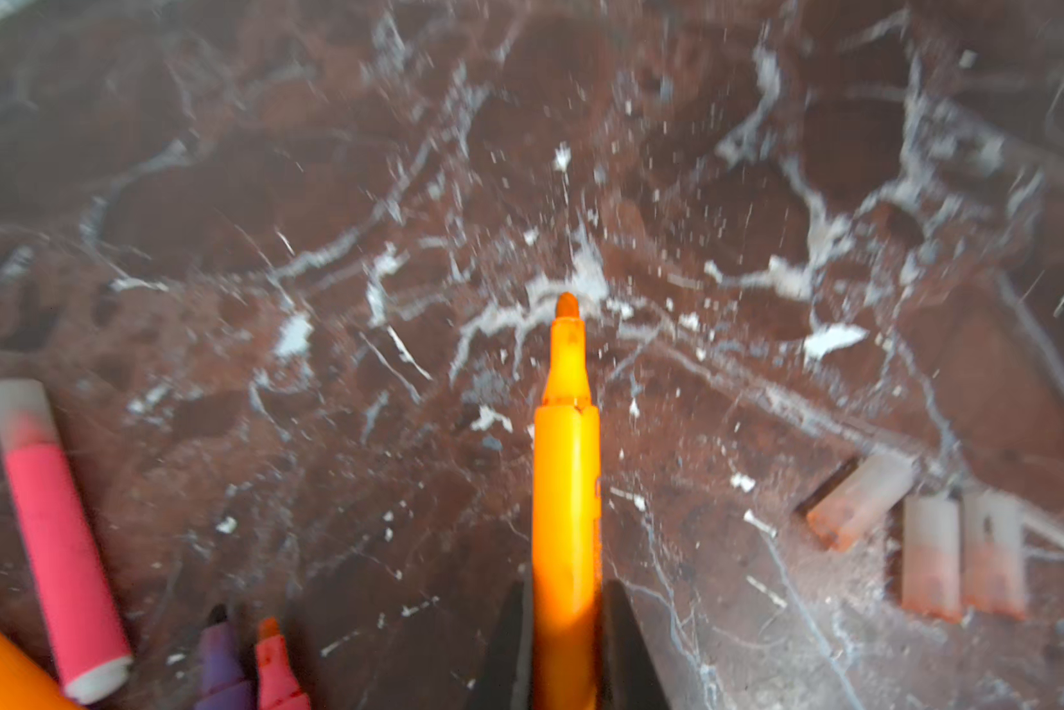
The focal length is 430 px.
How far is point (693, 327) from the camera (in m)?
0.194
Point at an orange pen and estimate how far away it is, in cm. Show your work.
Location: (566, 553)
Endpoints: (533, 520), (600, 520)
Span in the image = 600 - 533 = 67 px
Physical span ≈ 1.4 cm
Depth = focal length × physical span / span in the image = 430 × 1.4 / 67 = 9.0 cm
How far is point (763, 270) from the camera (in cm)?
20.4
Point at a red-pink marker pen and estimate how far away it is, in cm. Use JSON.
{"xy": [91, 649], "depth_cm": 14.6}
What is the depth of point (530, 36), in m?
0.274
